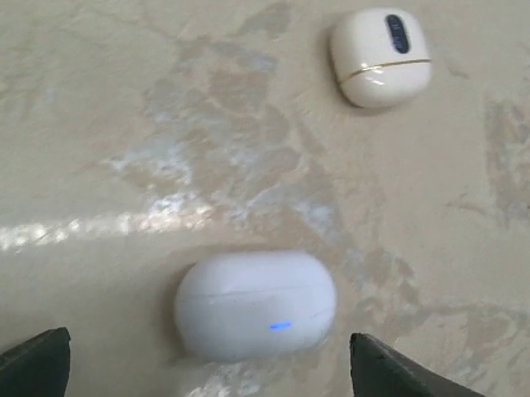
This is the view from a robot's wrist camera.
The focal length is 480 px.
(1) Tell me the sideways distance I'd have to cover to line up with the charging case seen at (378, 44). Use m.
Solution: 0.073 m right
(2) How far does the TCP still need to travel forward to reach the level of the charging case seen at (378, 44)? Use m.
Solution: 0.133 m
